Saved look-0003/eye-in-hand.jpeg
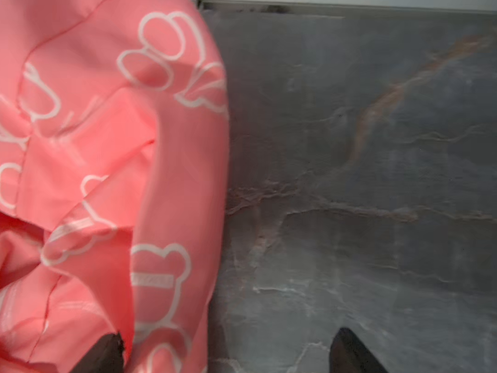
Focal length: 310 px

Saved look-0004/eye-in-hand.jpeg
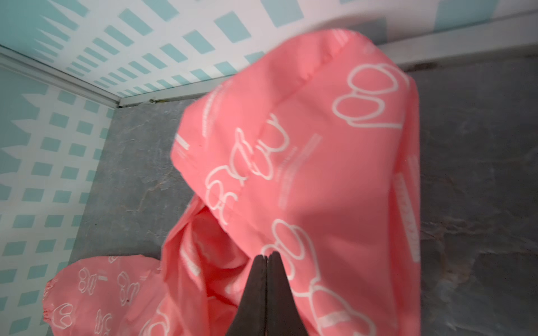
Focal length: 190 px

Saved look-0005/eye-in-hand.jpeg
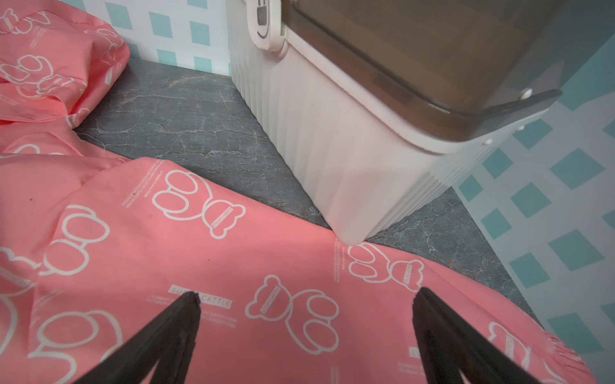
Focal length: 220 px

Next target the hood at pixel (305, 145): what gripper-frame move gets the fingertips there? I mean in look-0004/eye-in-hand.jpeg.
0.8 inches to the right, 2.0 inches up and 1.4 inches forward.
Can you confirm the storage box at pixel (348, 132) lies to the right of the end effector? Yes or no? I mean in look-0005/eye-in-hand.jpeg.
Yes.
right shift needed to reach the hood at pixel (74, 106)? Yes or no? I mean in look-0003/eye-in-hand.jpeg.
No.
